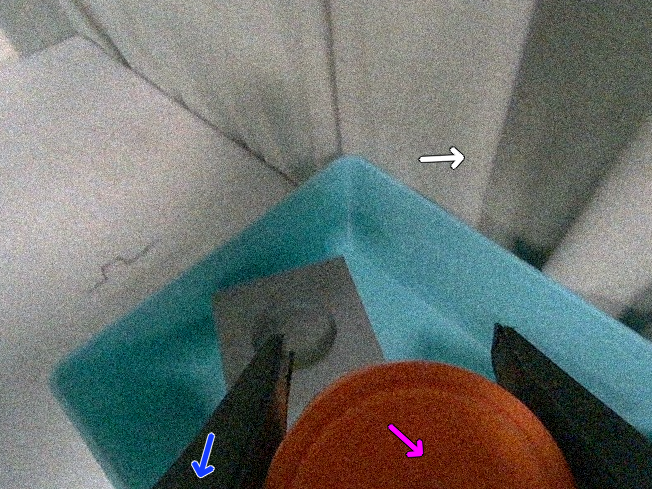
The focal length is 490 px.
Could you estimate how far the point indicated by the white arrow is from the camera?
10.7 inches
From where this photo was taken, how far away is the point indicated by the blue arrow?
2.5 inches
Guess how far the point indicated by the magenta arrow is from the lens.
2.7 inches
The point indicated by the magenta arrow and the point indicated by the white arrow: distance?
8.9 inches
